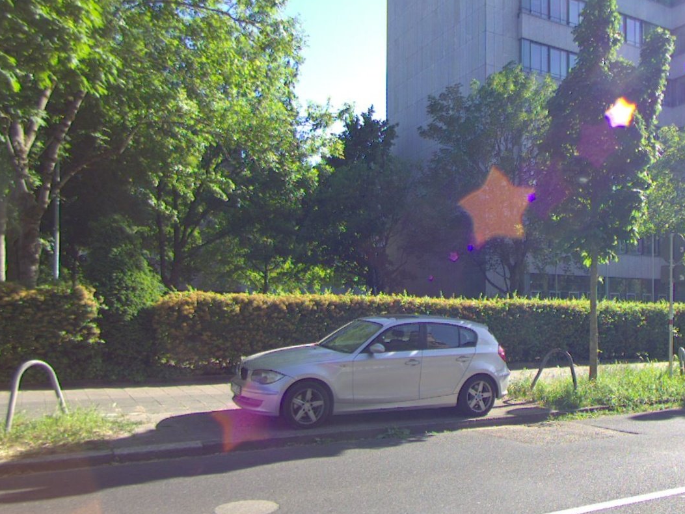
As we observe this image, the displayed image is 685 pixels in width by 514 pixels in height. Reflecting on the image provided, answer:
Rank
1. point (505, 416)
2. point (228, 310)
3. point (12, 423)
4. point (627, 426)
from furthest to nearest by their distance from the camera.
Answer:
1. point (228, 310)
2. point (505, 416)
3. point (627, 426)
4. point (12, 423)

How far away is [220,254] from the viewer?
51039 millimetres

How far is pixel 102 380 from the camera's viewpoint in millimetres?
11723

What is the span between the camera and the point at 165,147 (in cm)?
2048

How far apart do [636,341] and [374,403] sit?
40.3ft

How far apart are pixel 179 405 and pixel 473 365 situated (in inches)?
175

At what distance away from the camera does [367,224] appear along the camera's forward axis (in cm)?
4335

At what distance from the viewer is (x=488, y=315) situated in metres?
15.4

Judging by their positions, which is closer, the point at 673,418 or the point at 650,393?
the point at 673,418

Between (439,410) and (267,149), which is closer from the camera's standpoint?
(439,410)

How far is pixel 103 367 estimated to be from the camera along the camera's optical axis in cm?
1183

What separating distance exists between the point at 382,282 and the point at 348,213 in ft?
16.8

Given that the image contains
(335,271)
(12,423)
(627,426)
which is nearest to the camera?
(12,423)

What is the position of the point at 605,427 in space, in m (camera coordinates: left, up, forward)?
(-3.72, -2.31, 8.65)

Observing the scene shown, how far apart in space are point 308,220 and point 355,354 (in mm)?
37695

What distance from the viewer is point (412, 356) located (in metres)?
8.87

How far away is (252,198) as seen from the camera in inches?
973

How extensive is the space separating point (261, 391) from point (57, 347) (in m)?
5.04

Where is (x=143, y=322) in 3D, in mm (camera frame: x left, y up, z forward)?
(3718, -1201, 12439)

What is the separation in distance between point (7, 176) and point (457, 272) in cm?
3222

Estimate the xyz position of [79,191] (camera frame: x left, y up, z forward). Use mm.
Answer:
(8955, 2119, 23148)

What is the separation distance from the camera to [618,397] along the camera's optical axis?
10435 mm

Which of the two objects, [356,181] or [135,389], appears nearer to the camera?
[135,389]
